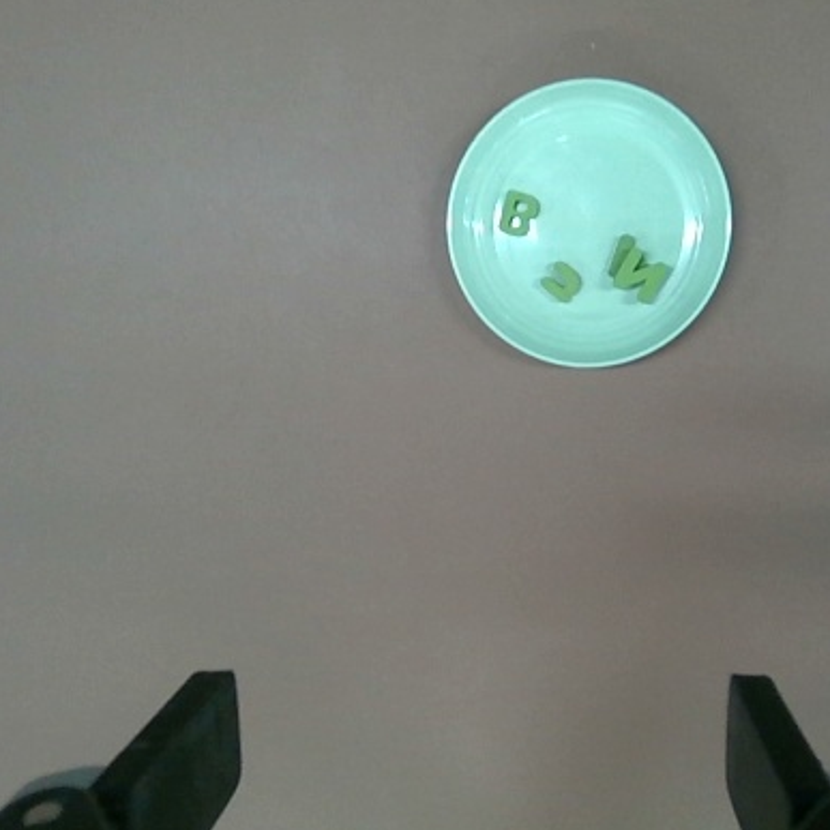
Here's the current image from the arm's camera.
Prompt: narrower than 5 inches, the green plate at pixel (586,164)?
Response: No.

